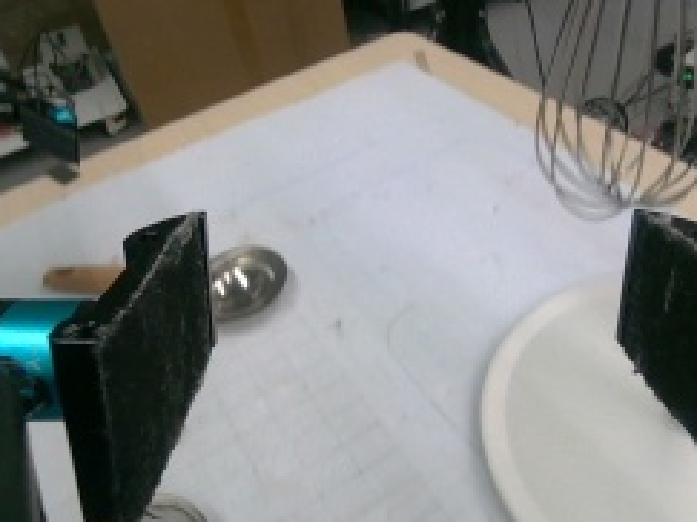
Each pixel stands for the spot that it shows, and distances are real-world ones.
distance from the spot at <405, 156> to the spot at <41, 162> is roughly 177.3 centimeters
The spot at <41, 162> lies at roughly 197.3 centimeters from the camera.
Along the viewing axis, the spot at <632, 1> lies beyond the spot at <598, 334> by 183.0 centimeters.
The spot at <405, 156> has a depth from the camera of 54.6 centimeters.
Taking depth into account, the spot at <632, 1> and the spot at <276, 434> are 235.9 centimeters apart.
